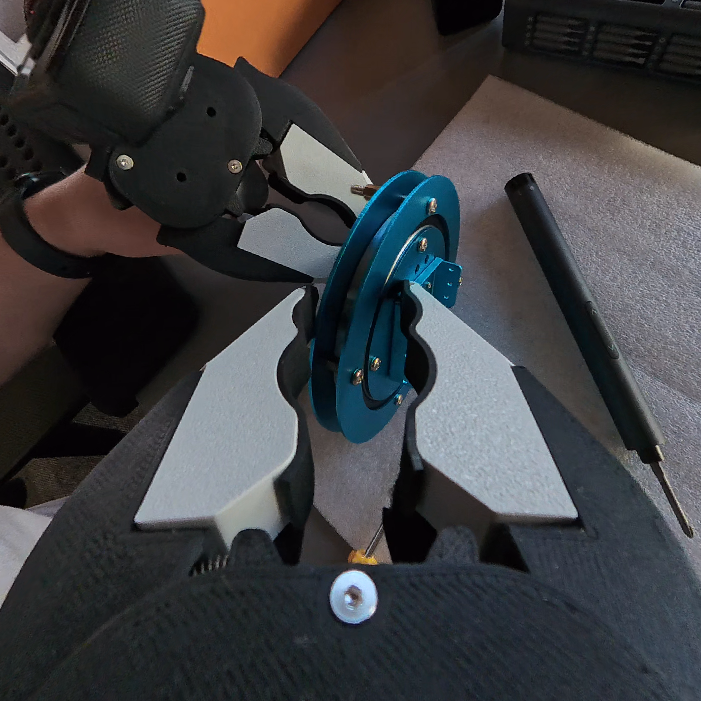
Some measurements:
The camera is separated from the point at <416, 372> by 0.103 m.
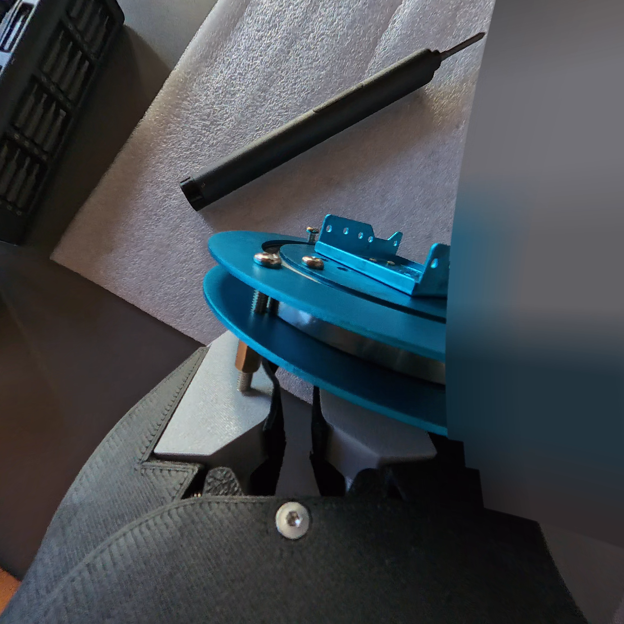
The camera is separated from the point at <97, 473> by 0.061 m.
